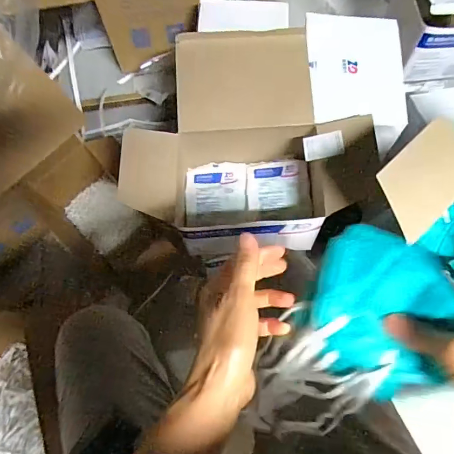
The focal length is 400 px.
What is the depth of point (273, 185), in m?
0.82
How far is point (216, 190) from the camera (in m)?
0.83
